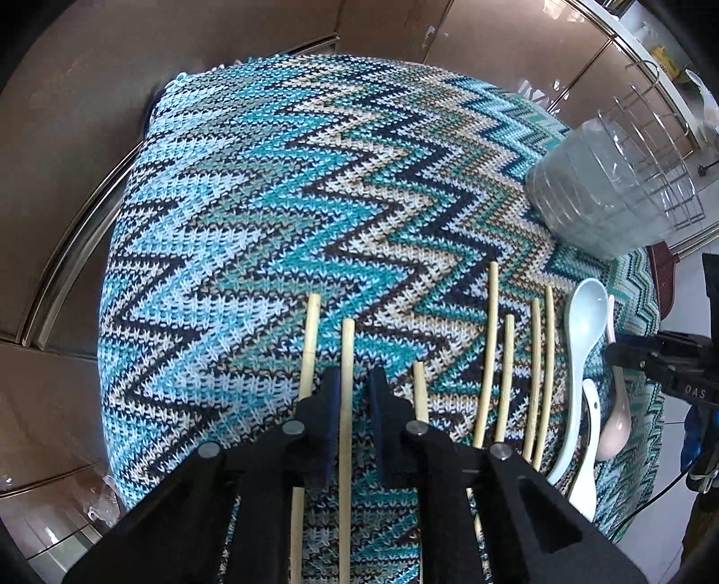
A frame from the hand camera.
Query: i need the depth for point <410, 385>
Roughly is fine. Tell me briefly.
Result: 13 cm from the camera.
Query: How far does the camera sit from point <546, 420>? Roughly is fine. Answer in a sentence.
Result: Its depth is about 13 cm.
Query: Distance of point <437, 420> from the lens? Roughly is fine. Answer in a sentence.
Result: That's 12 cm.
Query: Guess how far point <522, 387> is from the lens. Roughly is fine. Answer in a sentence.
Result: It's about 14 cm away.
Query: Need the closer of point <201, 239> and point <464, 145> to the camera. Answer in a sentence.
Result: That would be point <201, 239>.
